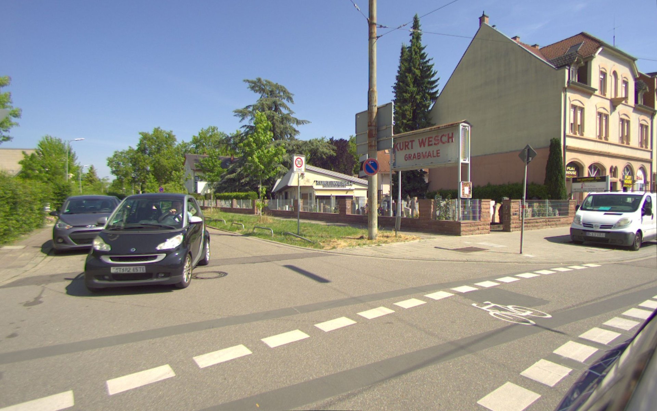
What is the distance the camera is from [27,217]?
1297 cm

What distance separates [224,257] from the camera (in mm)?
8351

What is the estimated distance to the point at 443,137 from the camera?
50.0 feet

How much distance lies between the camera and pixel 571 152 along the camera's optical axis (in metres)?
24.1

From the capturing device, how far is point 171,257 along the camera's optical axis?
5.44m

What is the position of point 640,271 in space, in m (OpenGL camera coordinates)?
(6.87, -1.45, -7.38)

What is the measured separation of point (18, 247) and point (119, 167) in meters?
79.1

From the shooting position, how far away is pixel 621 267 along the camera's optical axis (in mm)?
7716

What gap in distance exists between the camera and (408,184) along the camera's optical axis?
110 ft

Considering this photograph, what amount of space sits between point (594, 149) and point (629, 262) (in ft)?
71.5

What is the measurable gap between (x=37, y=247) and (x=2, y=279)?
3.88 m

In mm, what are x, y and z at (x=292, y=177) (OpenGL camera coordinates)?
(-2631, 1942, -28238)

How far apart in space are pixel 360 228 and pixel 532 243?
7165 mm

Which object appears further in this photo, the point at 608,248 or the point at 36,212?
the point at 36,212

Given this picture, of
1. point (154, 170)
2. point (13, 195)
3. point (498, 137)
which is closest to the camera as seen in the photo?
point (13, 195)

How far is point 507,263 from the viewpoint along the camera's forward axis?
801 centimetres

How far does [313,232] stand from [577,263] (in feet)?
28.1

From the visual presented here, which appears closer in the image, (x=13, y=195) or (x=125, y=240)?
(x=125, y=240)

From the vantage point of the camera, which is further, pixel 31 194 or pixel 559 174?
pixel 559 174

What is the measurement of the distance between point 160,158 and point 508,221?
77166 mm

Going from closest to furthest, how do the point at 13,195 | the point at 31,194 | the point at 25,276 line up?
the point at 25,276 < the point at 13,195 < the point at 31,194

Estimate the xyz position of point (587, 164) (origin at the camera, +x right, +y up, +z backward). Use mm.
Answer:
(19520, 2609, -25199)

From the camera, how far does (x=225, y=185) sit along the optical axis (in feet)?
205
